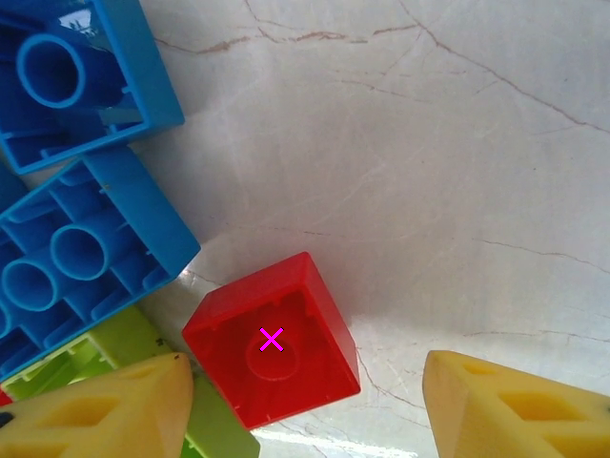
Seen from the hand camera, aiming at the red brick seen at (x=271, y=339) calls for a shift up.
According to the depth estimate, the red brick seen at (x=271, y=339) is 9cm from the camera.
